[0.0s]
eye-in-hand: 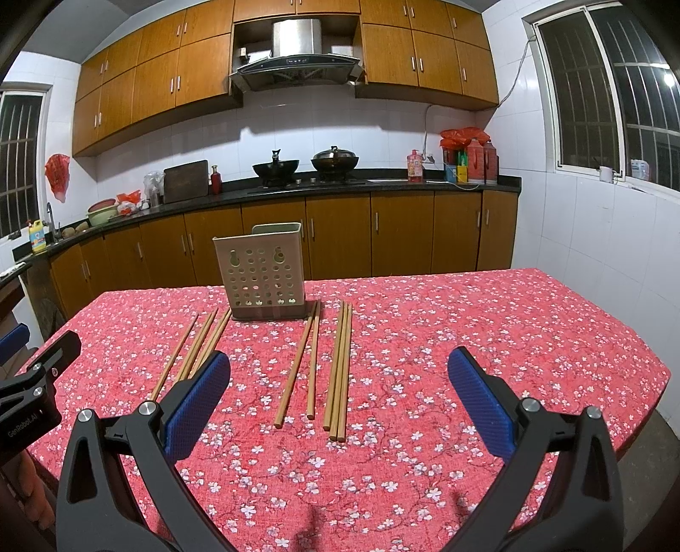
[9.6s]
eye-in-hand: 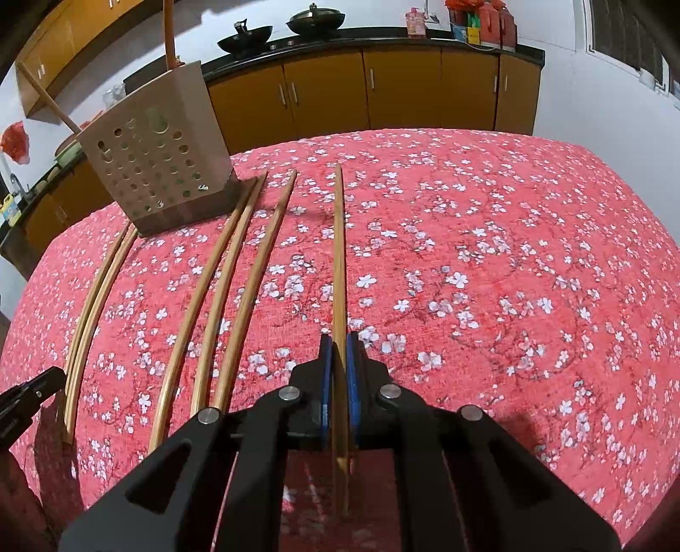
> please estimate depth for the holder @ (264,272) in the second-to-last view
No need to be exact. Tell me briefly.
39 centimetres, roughly.
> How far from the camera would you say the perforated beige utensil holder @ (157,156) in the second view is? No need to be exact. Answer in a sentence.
It's 17 centimetres away.
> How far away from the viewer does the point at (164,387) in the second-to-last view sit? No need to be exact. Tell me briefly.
About 26 centimetres from the camera.
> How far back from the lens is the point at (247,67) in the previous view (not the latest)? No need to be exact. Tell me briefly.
121 centimetres.
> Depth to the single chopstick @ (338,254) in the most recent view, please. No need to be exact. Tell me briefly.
17 centimetres or so.
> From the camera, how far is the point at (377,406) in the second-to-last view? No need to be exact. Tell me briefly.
Roughly 25 centimetres from the viewpoint.
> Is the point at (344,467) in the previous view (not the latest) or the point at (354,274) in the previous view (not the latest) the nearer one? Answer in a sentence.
That would be the point at (344,467) in the previous view (not the latest).
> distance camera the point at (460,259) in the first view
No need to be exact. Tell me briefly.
Around 173 centimetres.
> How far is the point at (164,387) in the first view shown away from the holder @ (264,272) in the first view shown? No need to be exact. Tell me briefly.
~23 centimetres
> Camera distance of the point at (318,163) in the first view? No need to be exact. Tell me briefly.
Estimated at 164 centimetres.
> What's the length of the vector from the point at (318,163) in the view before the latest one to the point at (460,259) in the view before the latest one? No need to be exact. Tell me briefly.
Just about 119 centimetres.
